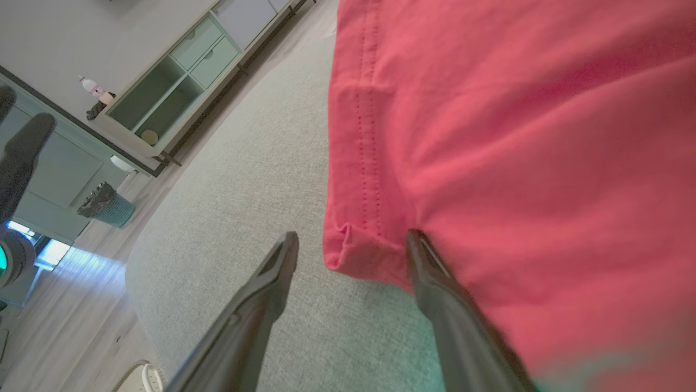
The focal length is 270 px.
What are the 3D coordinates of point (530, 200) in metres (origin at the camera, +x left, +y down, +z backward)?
(-0.050, -0.005, -0.072)

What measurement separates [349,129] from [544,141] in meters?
0.067

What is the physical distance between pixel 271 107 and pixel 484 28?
0.285m

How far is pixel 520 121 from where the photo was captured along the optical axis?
0.073 meters

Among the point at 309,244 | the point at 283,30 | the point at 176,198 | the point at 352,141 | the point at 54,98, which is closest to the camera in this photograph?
the point at 352,141

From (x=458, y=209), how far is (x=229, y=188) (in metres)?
0.238

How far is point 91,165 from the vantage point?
2.272 metres

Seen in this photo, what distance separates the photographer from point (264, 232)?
7.54 inches

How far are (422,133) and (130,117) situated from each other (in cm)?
218.9

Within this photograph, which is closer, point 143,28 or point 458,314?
point 458,314

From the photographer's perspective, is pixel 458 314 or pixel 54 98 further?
pixel 54 98

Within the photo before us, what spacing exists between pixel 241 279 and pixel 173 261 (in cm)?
13.4

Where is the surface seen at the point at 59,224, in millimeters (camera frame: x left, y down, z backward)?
(2450, 54, -2167)

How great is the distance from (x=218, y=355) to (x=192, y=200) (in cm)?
29.9

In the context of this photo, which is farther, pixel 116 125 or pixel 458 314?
pixel 116 125

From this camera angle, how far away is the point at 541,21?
0.245 feet

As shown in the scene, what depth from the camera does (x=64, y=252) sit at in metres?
2.307

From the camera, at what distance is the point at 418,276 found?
8.4cm

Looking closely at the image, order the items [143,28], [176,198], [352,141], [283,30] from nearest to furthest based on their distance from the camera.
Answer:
[352,141] → [176,198] → [143,28] → [283,30]

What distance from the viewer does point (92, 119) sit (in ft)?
5.312

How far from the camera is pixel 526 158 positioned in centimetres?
7.2

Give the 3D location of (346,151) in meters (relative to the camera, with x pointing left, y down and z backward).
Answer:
(0.001, -0.027, -0.108)

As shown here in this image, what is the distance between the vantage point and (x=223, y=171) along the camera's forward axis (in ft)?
0.973
